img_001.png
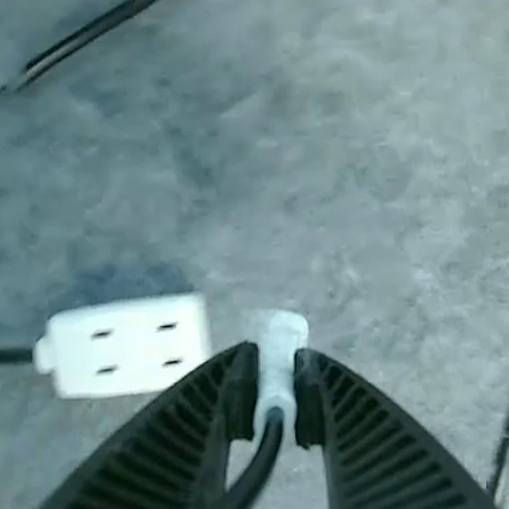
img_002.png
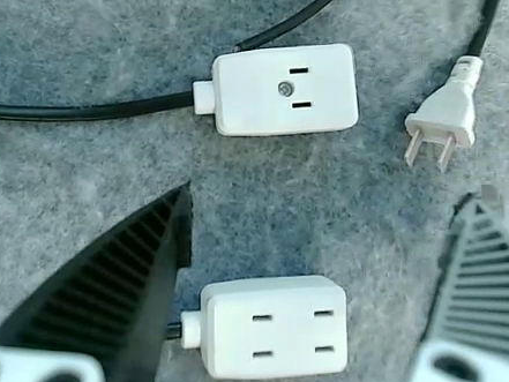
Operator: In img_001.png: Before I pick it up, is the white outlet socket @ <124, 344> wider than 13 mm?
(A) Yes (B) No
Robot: (A) Yes
